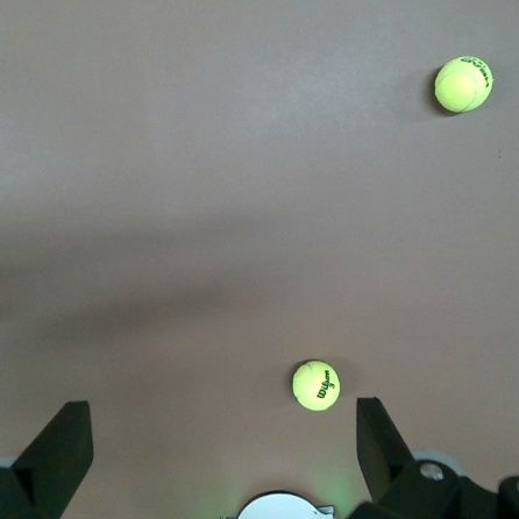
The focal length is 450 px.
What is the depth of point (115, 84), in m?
0.603
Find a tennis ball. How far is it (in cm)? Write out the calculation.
Pixel: (464, 79)
Edges: (445, 65), (482, 102)
Apparent size = √((482 − 445)² + (102 − 65)²) = 52 px
Real size ≈ 6.5 cm
Depth = focal length × real size ÷ apparent size = 450 × 6.5 ÷ 52 = 56.2 cm
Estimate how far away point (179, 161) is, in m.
0.624
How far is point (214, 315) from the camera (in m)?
0.672
